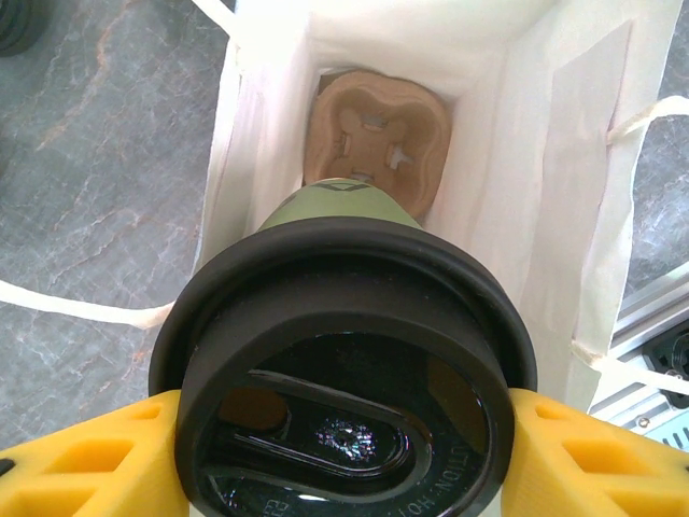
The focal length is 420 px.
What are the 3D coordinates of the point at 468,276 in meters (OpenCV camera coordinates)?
(0.026, 0.003, 0.085)

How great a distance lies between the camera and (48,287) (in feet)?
1.232

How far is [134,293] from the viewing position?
0.378m

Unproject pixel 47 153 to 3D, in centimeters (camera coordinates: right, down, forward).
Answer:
(-25.4, -9.2, 36.5)

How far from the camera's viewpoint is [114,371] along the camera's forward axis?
1.260ft

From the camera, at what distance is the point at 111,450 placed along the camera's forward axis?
0.230 feet

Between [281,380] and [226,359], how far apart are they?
1.1cm

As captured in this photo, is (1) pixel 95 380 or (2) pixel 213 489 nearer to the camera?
(2) pixel 213 489

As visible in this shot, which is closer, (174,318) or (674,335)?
(174,318)

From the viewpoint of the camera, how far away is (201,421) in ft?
0.245

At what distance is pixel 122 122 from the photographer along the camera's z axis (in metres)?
0.365

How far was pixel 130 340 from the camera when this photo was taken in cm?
38.2

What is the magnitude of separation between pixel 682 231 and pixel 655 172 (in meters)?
0.060

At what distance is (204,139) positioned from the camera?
36.9 centimetres

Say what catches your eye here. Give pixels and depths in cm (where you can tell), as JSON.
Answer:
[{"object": "brown cardboard cup carrier", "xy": [377, 135]}, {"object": "open paper bag", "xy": [528, 161]}, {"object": "takeout coffee", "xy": [345, 365], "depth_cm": 7.9}]

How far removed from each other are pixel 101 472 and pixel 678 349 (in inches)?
18.87

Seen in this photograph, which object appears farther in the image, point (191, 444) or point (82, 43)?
point (82, 43)

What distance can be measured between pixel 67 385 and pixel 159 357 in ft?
1.217
